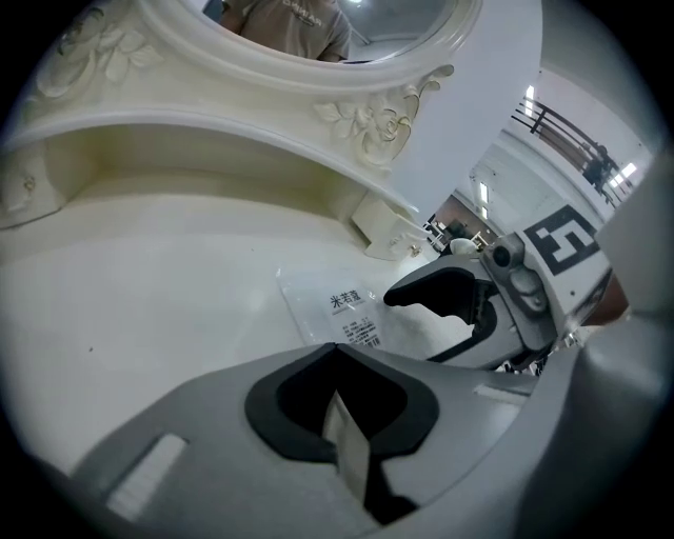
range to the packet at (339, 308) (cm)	14.7
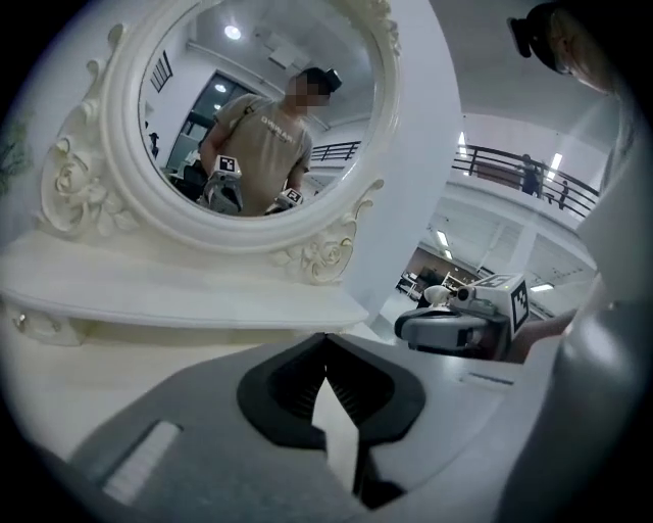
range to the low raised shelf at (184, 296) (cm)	16.3
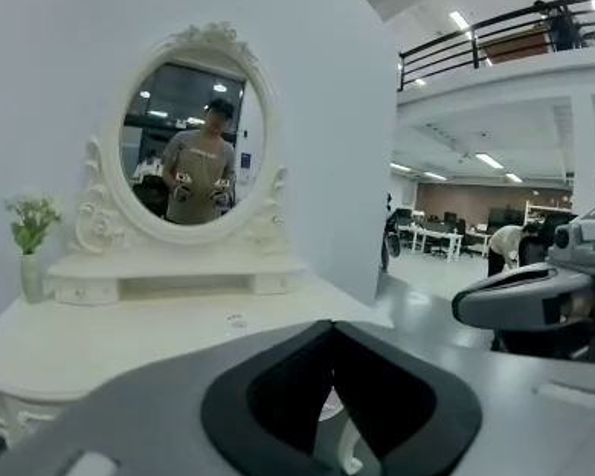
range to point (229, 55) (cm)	62.3
